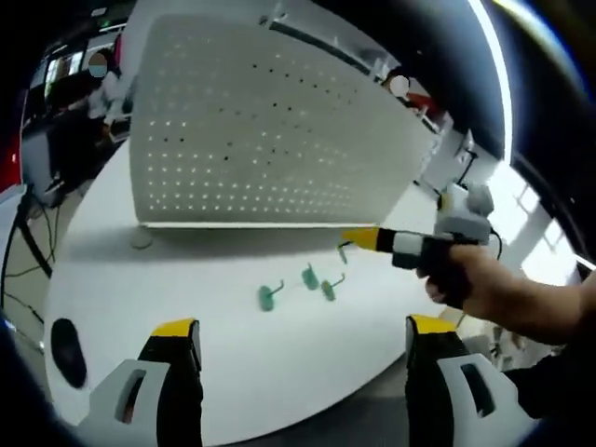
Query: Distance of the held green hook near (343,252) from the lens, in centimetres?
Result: Estimated at 46.5 cm.
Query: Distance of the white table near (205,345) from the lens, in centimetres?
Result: Estimated at 21.5 cm.
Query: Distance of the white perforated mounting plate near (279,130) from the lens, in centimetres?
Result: Estimated at 29.6 cm.
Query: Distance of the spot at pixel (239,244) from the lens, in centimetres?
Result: Estimated at 37.9 cm.
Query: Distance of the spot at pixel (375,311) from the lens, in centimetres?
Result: Estimated at 37.4 cm.
